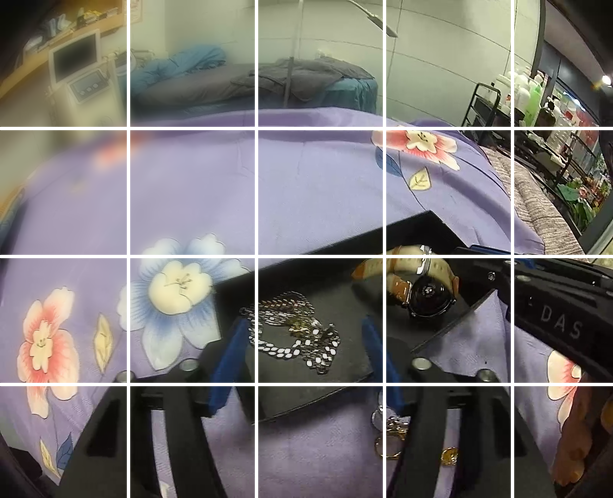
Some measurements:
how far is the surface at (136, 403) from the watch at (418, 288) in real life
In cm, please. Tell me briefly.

I get 15.9 cm.

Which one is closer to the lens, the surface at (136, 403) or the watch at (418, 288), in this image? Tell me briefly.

The closer one is the surface at (136, 403).

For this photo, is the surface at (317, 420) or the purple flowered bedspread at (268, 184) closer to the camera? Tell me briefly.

the surface at (317, 420)

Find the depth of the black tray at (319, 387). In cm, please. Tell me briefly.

The depth is 14.3 cm.

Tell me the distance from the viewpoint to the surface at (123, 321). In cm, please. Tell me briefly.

I'd estimate 16.2 cm.

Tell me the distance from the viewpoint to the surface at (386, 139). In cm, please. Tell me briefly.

It's 32.5 cm away.

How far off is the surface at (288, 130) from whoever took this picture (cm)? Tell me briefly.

It's roughly 33.8 cm from the lens.

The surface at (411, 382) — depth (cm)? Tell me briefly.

Looks like 6.7 cm.

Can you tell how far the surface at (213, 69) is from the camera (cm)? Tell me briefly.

I'd say 108.9 cm.

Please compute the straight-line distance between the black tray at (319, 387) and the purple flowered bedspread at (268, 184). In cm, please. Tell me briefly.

About 23.1 cm apart.

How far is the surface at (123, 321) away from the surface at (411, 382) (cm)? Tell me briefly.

Just about 22.6 cm.

